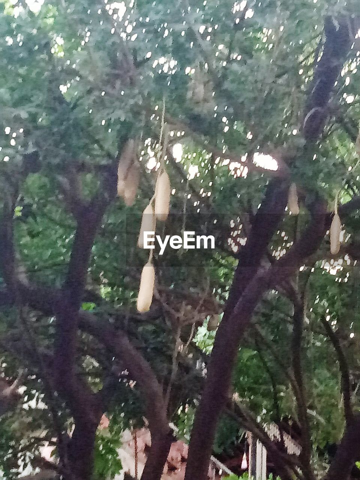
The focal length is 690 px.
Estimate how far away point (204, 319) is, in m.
4.91
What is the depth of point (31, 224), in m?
4.75
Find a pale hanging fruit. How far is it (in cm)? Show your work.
Pixel: (125, 165)
Opposite edges: (118, 195), (131, 139)
Size in pixels = √((131 - 118)² + (195 - 139)²) = 57 px
Actual size ≈ 38.0 cm
Depth = focal length × actual size / size in pixels = 690 × 38.0 / 57 = 460.0 cm
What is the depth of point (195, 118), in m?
4.42
